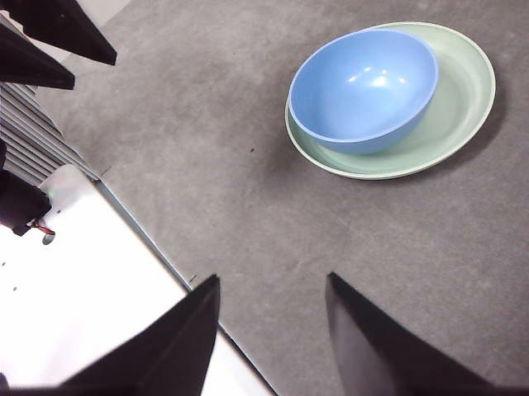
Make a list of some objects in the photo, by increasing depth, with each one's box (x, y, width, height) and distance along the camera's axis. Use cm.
1. light green plate: [285, 22, 210, 158]; 35.9 cm
2. blue bowl: [288, 30, 151, 123]; 40.2 cm

